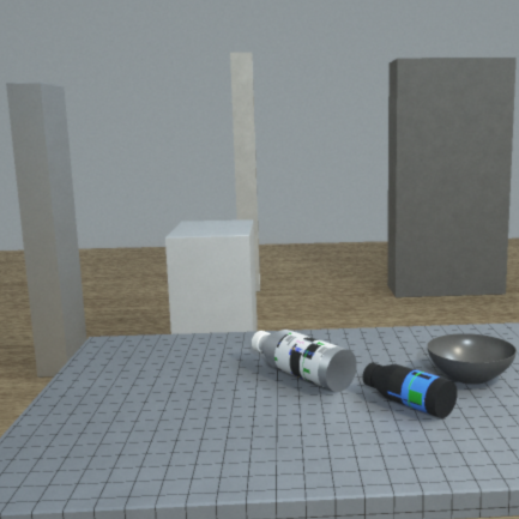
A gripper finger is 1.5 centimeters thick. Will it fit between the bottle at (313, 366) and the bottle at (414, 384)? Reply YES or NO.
YES
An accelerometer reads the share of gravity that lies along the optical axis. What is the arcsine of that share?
12 deg
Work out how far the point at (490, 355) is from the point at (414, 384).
18.8 centimeters
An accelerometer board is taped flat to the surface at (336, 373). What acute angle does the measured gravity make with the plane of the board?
0 deg
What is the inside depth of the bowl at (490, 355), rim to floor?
3.7 centimeters
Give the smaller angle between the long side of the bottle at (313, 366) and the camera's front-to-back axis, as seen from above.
38 deg
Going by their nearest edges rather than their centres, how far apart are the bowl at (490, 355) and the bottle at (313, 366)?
9.7 centimeters
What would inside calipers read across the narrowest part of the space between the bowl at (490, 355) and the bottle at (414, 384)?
4.6 centimeters
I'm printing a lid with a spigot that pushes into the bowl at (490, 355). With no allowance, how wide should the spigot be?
11.4 centimeters
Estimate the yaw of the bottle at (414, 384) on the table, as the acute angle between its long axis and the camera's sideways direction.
51 deg
